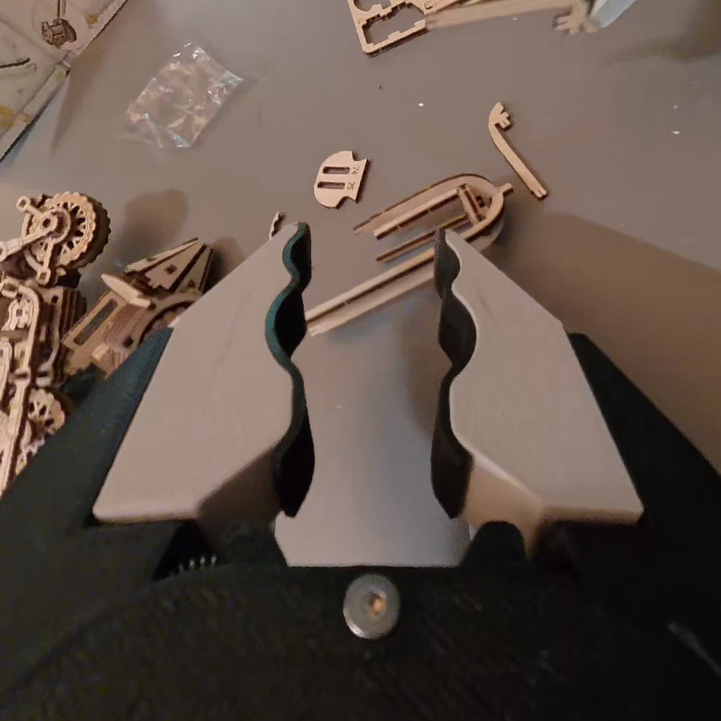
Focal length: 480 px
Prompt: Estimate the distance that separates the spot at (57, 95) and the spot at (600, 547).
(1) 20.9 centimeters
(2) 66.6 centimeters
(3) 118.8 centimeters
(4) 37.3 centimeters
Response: 4

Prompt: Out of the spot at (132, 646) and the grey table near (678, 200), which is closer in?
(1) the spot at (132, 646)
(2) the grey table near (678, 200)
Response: 1

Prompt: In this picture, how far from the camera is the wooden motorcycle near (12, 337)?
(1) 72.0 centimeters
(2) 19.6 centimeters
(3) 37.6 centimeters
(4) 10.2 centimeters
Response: 2

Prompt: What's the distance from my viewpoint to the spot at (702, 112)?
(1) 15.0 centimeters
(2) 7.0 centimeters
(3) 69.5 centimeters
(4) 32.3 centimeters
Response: 1

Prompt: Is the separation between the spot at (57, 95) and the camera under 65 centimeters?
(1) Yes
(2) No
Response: 1

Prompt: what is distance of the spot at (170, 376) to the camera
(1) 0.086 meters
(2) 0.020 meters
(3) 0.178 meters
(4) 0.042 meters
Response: 1

